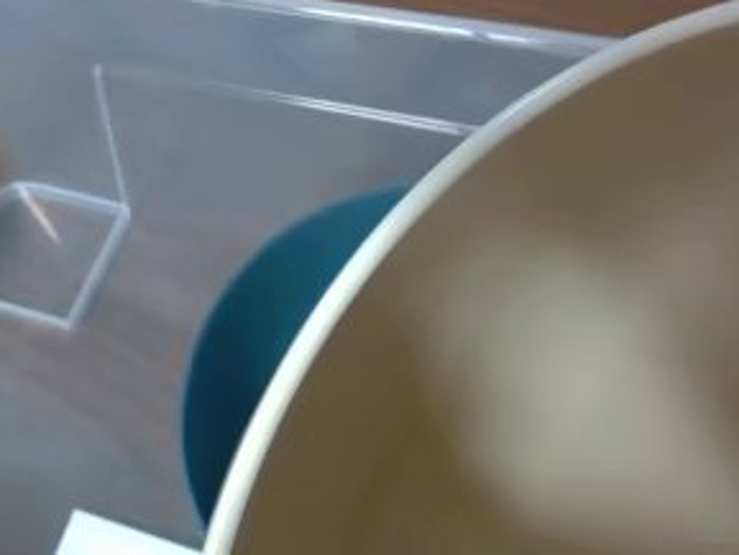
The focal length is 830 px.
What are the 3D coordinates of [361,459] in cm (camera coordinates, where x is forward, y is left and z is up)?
(12.8, 0.1, -2.8)

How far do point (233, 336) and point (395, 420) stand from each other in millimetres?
151

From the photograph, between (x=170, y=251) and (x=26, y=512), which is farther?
(x=170, y=251)

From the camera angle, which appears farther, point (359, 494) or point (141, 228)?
point (141, 228)

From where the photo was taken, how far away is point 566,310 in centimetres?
13.9

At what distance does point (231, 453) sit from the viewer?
26.8 centimetres

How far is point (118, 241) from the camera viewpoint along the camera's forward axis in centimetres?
38.7

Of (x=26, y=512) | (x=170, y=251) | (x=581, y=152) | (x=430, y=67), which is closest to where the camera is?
(x=581, y=152)

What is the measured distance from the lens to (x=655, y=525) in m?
0.155

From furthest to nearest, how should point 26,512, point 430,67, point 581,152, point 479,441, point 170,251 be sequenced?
point 170,251, point 26,512, point 430,67, point 479,441, point 581,152

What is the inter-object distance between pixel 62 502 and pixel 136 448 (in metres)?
0.038

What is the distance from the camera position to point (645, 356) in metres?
0.150

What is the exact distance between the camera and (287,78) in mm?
294

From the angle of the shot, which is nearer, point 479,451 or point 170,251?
point 479,451

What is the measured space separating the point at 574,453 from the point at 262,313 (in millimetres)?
149

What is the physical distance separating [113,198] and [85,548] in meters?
0.169

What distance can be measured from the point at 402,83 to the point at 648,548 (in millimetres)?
174

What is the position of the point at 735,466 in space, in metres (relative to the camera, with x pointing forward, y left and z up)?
(0.160, -0.063, -0.034)

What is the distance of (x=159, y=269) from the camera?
37.8 cm

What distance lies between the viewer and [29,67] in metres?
0.324

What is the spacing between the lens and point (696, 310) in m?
0.151

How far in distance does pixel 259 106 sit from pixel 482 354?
197mm

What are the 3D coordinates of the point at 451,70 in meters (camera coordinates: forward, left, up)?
(0.274, -0.023, 0.064)
